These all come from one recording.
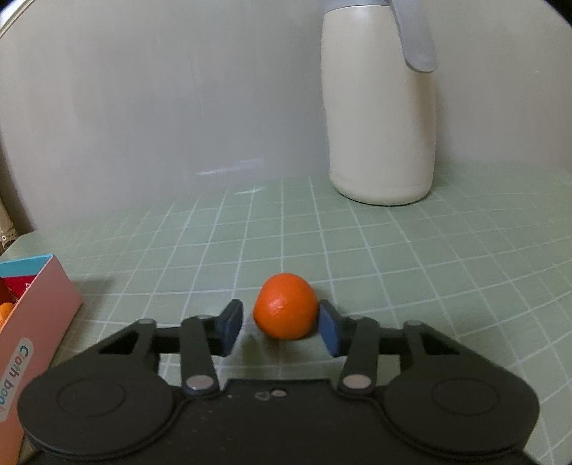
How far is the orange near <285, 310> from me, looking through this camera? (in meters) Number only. 0.136
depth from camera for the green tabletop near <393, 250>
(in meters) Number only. 0.207
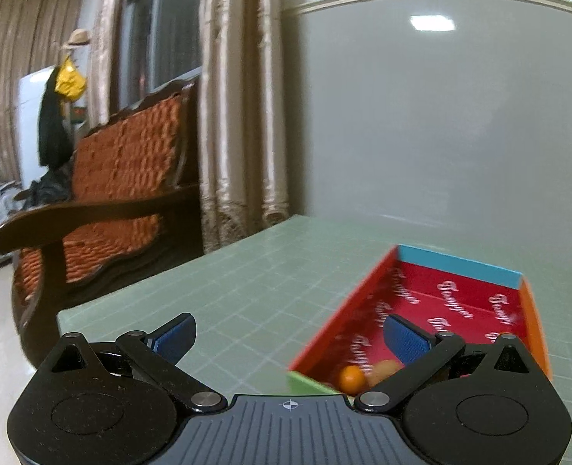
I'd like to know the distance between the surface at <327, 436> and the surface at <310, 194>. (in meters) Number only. 0.677
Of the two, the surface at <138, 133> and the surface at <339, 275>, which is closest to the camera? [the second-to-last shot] surface at <339, 275>
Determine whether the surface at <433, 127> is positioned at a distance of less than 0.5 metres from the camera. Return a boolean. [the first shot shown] True
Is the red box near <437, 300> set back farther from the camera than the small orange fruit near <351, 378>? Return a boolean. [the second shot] True
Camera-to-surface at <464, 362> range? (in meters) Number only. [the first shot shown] 0.056
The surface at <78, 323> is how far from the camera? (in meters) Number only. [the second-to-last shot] 0.183
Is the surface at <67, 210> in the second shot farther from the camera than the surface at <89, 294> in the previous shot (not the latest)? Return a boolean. True
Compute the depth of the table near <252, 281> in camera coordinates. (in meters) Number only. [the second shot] 0.369
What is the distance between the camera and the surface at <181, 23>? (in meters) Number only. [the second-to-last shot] 0.260
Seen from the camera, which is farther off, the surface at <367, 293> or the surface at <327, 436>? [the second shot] surface at <367, 293>
